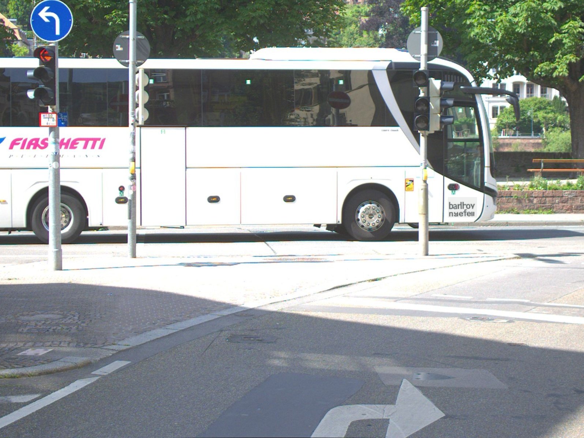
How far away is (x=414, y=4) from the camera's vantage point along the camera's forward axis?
45.9m

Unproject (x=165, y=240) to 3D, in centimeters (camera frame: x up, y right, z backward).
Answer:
(-42, -250, -2473)

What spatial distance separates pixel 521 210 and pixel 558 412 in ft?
87.3

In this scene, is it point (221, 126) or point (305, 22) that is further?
point (305, 22)

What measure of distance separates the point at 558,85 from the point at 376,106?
20.2 metres

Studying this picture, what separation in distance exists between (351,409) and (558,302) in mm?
7599

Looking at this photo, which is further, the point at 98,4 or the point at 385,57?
the point at 98,4

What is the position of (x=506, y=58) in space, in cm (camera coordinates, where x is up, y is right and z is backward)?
(522, 698, -4091)

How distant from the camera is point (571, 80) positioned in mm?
40447

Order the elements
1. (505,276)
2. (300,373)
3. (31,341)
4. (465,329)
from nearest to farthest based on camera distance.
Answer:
(300,373), (31,341), (465,329), (505,276)

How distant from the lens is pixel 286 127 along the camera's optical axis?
24.2 meters

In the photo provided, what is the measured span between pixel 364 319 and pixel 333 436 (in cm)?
587

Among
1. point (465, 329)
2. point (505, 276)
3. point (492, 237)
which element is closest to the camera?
point (465, 329)

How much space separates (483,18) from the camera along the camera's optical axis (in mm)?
40031

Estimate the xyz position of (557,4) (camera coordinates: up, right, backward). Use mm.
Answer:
(6643, 8285, -39092)

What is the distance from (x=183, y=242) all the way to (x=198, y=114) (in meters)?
2.51

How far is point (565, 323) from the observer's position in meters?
13.6

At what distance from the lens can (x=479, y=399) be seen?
9.02 metres

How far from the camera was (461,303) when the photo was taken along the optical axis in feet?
49.7

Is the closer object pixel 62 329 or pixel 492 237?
pixel 62 329

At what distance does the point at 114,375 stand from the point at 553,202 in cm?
2670

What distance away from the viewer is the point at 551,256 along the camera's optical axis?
21.6 m

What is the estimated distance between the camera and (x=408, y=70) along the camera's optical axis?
24.5 meters
